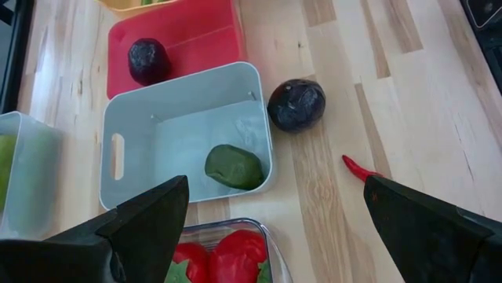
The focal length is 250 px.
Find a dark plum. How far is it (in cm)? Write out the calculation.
Position in the image: (296, 104)
Edge pixels: (286, 80), (307, 129)
Size in the image = sqrt((307 - 286)**2 + (129 - 80)**2) = 53 px
True size ~ 5.9 cm
Depth = focal length * true size / size in the image = 250 * 5.9 / 53 = 27.8 cm
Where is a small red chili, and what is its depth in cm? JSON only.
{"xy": [356, 166], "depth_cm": 28.4}
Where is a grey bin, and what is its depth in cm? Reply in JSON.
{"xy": [118, 149], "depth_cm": 33.5}
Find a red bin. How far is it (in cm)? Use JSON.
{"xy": [196, 39], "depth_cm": 39.6}
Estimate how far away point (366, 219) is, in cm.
27.5
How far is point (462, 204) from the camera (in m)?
0.256
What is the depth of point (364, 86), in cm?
31.2
